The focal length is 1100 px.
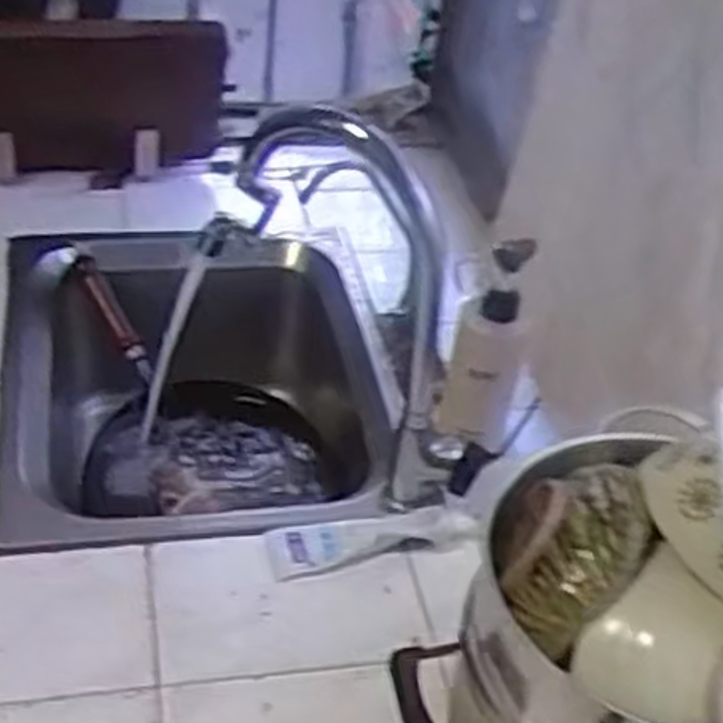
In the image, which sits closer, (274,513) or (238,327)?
(274,513)

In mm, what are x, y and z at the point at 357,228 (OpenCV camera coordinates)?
(-5, -161, 1346)

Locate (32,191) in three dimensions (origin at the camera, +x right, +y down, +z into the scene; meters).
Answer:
(-0.392, -0.202, 1.315)

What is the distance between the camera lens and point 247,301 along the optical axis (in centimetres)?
129.2

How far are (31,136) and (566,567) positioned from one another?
3.021ft

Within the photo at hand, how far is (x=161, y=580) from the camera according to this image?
887 millimetres

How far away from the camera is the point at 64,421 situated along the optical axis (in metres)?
1.282

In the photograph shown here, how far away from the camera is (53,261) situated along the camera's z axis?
122.6 centimetres

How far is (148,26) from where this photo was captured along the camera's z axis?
113.8 cm

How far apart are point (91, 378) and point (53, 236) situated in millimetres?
166

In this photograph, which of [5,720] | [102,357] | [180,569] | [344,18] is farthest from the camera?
[344,18]

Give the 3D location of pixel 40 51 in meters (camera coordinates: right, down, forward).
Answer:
(-0.344, -0.331, 1.190)

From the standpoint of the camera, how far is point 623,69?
3.309 ft

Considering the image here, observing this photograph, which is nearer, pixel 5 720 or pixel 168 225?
pixel 5 720

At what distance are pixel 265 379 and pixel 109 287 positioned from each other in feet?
0.689

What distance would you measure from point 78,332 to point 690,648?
0.839 meters

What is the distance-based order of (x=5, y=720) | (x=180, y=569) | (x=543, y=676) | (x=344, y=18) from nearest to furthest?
(x=543, y=676) < (x=5, y=720) < (x=180, y=569) < (x=344, y=18)

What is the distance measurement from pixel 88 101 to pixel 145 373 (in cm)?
31.9

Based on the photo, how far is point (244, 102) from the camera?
1.456m

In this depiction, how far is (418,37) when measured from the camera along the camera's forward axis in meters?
1.429

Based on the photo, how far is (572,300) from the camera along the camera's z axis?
93.5 centimetres

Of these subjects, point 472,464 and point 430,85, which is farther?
point 430,85

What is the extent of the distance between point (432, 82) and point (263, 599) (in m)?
0.813
